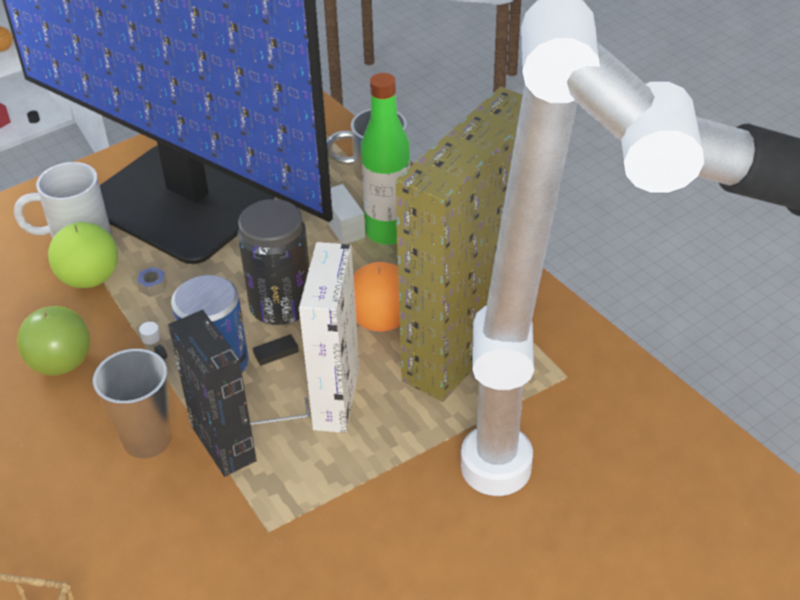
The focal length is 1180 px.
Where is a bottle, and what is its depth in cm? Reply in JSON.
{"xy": [383, 160], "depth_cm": 142.5}
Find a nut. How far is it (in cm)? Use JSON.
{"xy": [152, 286], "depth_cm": 145.0}
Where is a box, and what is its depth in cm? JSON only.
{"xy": [451, 242], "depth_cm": 117.2}
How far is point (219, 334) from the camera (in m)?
1.183
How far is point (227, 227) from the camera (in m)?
1.536
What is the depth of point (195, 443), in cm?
129.5
